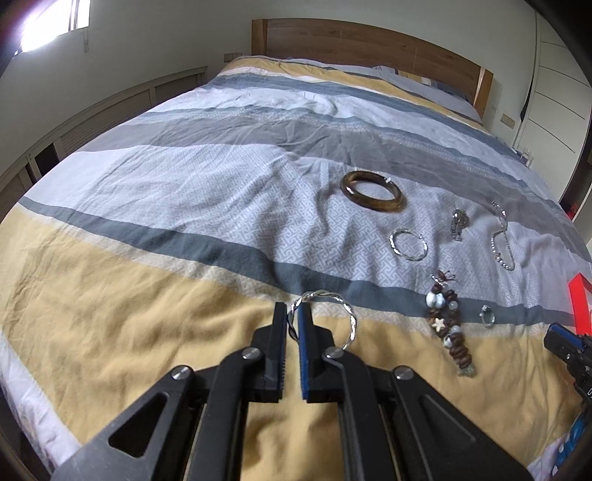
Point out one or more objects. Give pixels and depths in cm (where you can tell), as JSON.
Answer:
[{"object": "brown bangle", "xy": [372, 191]}, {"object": "striped bedspread", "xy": [185, 185], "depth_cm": 23.2}, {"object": "wooden headboard", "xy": [370, 44]}, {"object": "twisted silver bangle", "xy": [352, 318]}]

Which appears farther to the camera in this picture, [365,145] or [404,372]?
[365,145]

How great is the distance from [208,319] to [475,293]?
0.748 feet

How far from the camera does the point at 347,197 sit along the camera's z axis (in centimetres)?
23.4

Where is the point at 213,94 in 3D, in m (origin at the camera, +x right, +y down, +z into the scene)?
(-0.283, -0.550, 0.635)

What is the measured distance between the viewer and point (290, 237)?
0.19 meters

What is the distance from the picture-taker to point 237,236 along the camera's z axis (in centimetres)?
18.4

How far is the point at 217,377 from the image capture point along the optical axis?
64mm

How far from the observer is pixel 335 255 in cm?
18.3

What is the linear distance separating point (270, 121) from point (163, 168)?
235 mm

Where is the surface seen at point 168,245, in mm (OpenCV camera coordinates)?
(-107, -3, 175)

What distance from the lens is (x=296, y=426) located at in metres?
0.10

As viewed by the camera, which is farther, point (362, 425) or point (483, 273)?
point (483, 273)

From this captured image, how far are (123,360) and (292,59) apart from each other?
1.58m

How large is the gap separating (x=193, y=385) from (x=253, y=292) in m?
0.09

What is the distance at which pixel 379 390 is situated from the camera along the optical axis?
6.3cm

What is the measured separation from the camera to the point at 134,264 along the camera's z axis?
0.526 feet

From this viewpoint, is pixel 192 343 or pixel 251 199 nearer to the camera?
pixel 192 343
